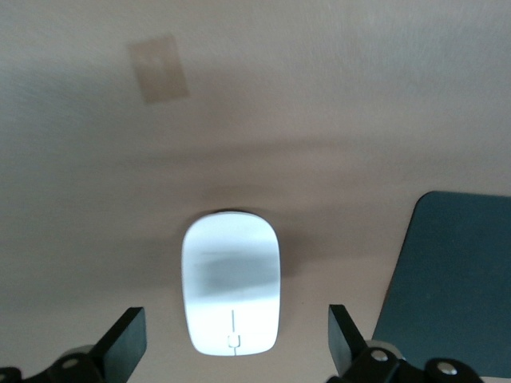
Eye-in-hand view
The real width of the white mouse is roughly 5.9 centimetres.
The z-distance from the camera to the white mouse is 18.6 centimetres.
